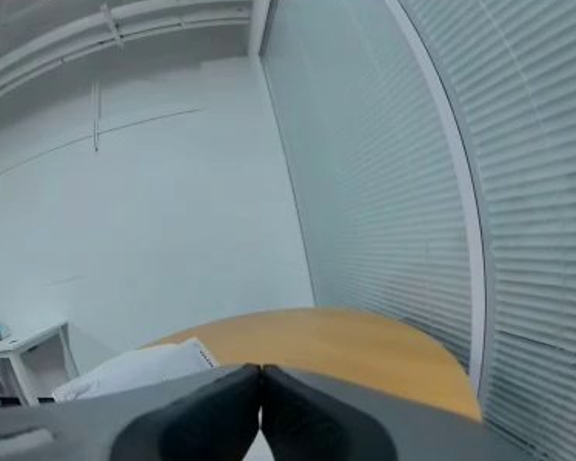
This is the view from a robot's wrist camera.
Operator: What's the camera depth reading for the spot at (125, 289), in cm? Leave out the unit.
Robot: 141.1
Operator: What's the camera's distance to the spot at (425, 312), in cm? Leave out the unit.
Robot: 60.0
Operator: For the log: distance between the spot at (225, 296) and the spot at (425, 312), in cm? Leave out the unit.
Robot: 130.2
